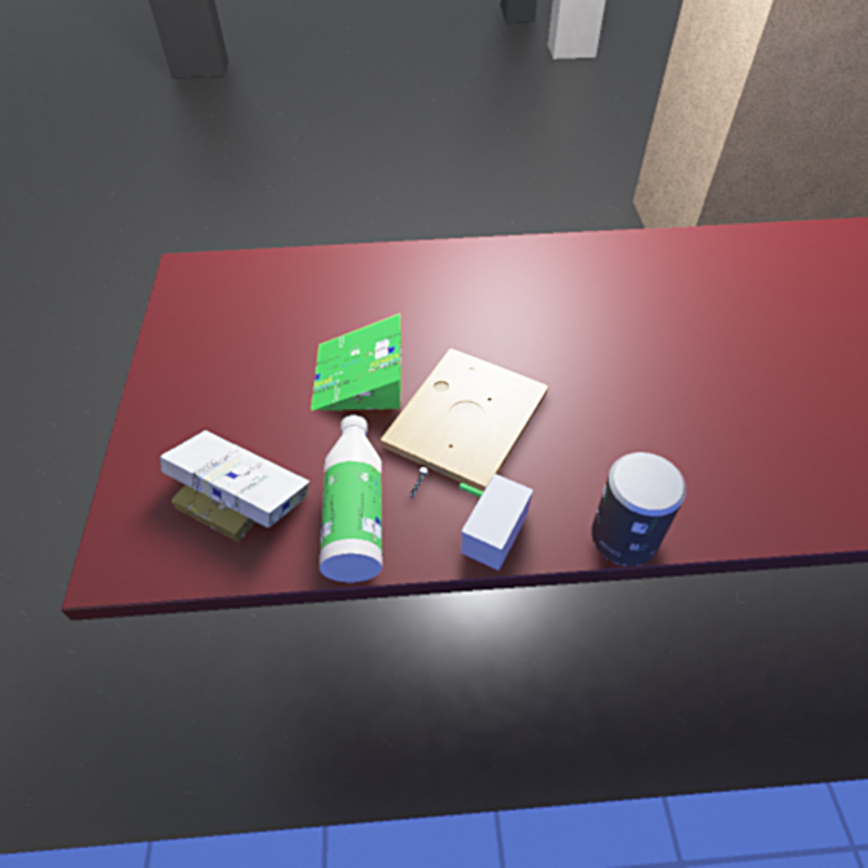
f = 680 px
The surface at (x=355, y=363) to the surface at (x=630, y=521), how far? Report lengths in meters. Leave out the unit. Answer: 0.406
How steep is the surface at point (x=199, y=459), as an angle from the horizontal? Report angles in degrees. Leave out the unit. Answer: 22
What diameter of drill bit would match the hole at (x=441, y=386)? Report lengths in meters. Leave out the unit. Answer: 0.021
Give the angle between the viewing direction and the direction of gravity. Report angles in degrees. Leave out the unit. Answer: 38
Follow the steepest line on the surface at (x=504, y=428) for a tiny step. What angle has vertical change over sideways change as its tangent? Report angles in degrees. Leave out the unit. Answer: 0
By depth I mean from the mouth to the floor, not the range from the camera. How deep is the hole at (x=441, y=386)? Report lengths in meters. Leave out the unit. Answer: 0.006
